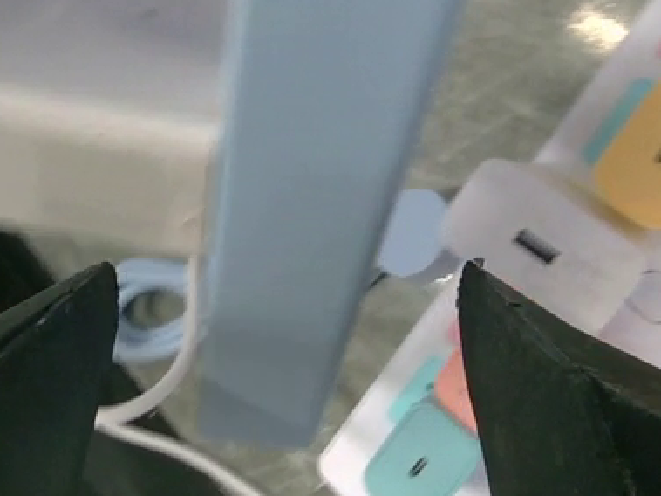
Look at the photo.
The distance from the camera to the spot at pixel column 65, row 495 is 12.1 cm.
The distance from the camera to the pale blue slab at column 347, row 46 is 7.9 cm.
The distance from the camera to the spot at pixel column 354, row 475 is 28.9 cm.
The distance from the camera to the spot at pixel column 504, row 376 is 11.3 cm.
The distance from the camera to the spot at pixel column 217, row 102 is 10.1 cm.
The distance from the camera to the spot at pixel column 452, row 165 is 29.4 cm.
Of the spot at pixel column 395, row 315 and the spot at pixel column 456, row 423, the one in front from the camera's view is the spot at pixel column 456, row 423.
